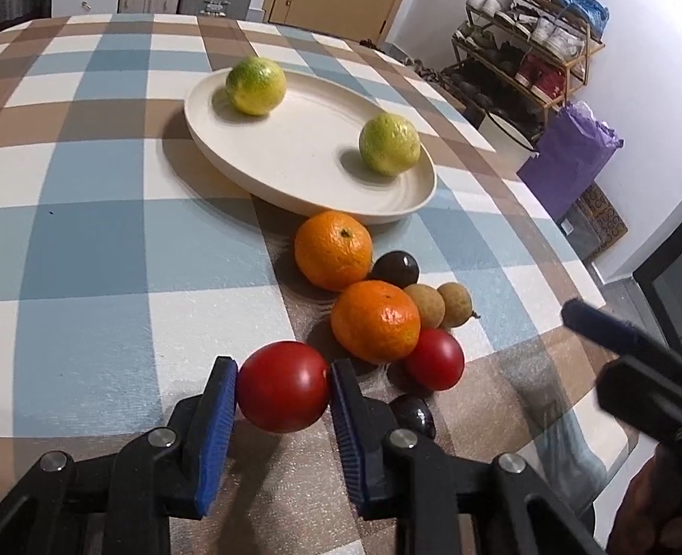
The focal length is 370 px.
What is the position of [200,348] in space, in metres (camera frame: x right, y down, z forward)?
(-0.060, 0.031, 0.148)

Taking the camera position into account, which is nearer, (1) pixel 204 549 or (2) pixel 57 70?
(1) pixel 204 549

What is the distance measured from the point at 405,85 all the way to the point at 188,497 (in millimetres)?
570

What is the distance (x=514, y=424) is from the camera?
19.4 cm

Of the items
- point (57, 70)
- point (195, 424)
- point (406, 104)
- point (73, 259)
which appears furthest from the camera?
point (406, 104)

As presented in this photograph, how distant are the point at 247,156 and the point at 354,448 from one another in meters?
0.208

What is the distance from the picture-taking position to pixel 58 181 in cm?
16.4

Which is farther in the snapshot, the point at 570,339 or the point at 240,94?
the point at 570,339

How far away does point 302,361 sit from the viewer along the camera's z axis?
4.54 inches

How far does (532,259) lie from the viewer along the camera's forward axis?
0.325 metres

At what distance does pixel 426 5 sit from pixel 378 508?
108.92 inches

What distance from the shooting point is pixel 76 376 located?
0.115 meters

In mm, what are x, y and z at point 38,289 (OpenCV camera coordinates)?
(-137, 6, 126)

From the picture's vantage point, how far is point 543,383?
22.7 centimetres

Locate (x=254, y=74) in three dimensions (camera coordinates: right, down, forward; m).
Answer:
(-0.059, -0.151, 0.236)

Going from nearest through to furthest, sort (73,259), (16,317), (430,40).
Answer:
(16,317), (73,259), (430,40)

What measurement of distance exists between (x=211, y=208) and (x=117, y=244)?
0.059m

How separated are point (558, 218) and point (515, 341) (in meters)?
1.407

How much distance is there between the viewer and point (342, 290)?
186mm

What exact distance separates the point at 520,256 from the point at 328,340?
0.227m

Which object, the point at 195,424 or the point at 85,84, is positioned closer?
the point at 195,424

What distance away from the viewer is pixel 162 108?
242 mm

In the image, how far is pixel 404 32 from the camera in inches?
86.94
